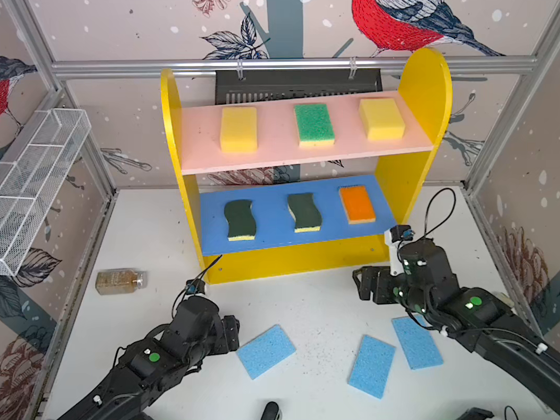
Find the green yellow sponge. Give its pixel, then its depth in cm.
(315, 130), 73.9 cm
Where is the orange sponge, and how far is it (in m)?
(358, 208), 0.967 m
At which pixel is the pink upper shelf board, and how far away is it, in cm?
(276, 134), 75.8 cm
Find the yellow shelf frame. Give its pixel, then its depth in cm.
(432, 92), 68.1 cm
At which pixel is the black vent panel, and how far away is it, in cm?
(232, 87), 95.6 cm
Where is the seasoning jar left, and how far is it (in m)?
(115, 281), 0.961 m
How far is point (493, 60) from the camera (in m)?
0.953
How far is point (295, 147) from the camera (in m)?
0.738
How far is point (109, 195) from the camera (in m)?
1.263
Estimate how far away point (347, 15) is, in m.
0.888
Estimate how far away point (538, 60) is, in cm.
92.3
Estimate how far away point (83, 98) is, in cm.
102.2
